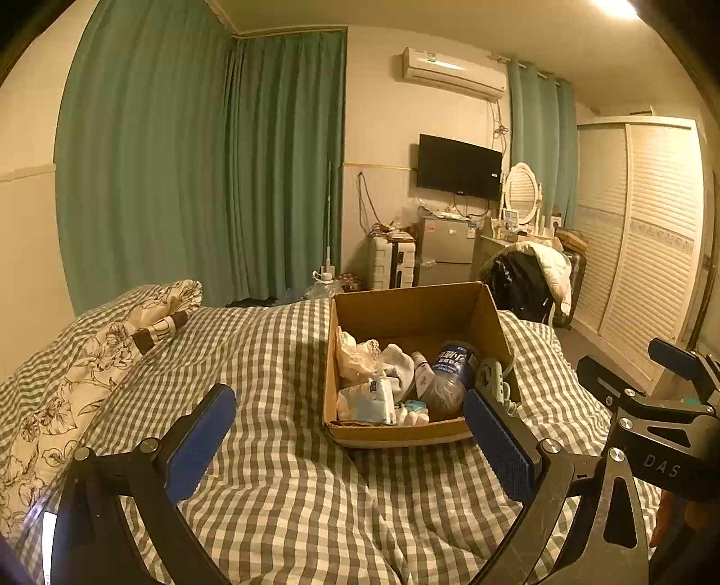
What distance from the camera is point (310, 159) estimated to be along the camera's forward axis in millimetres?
1886

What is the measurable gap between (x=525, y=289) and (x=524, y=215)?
1.288m

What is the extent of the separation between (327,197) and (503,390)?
6.681ft

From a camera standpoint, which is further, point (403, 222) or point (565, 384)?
point (403, 222)

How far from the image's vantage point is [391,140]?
5.876 ft

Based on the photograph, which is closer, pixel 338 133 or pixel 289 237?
pixel 338 133

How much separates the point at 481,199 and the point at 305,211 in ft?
4.630

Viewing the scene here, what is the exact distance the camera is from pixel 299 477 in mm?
246

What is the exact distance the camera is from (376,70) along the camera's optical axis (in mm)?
1554

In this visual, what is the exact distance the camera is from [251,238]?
2.076 metres

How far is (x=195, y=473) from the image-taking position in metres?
0.068

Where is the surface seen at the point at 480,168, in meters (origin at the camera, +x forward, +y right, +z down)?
(1.790, 1.025, -1.089)

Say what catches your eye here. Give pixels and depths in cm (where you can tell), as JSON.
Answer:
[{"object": "open cardboard box", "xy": [405, 311], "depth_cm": 39.1}, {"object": "white power strip", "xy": [492, 378], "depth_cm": 26.5}, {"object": "small fridge", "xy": [443, 250], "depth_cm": 174.9}, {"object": "floral pillow", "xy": [89, 360]}, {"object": "suitcase", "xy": [391, 268], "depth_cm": 173.9}, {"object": "tissue pack", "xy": [366, 403], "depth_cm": 29.2}]

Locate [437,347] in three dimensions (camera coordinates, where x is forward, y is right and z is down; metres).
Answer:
(0.409, 0.135, 0.061)

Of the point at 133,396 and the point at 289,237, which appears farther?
the point at 289,237

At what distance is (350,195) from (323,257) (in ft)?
1.755

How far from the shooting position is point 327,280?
1.634m

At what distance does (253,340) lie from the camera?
40.3 cm
